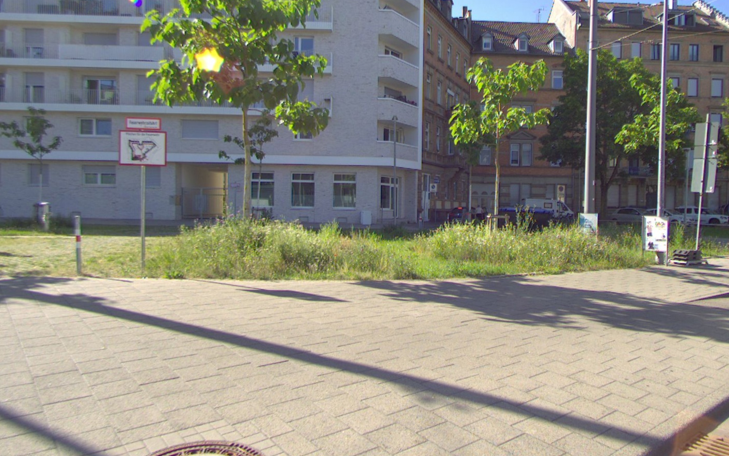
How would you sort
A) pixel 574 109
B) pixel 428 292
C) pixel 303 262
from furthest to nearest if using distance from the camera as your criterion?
pixel 574 109
pixel 303 262
pixel 428 292

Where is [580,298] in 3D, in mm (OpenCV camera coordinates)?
(3336, 1049, 7746)

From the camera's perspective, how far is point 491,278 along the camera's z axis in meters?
9.42

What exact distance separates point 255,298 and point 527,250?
7251mm

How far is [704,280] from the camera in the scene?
10.1 m

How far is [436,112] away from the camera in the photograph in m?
39.6

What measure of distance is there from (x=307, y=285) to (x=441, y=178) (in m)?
34.9

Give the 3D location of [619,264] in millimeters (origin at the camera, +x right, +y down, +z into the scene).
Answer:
(6113, 830, 11909)

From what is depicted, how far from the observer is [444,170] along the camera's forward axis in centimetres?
4235

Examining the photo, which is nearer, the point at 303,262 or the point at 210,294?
the point at 210,294

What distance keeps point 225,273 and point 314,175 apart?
2592 cm

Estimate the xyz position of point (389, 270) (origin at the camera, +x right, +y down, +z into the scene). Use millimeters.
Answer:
(470, 751, 9510)

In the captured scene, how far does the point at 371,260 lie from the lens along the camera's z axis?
10184mm

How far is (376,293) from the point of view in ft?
24.9

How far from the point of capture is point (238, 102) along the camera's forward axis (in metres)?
9.81

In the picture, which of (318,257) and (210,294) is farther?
(318,257)

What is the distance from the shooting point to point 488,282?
348 inches

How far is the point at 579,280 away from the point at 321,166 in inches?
1050

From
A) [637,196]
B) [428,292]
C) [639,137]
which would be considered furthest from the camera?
[637,196]

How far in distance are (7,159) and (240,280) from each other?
34.9 meters

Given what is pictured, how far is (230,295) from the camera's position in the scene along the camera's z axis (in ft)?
23.6

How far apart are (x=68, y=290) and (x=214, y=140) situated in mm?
28401
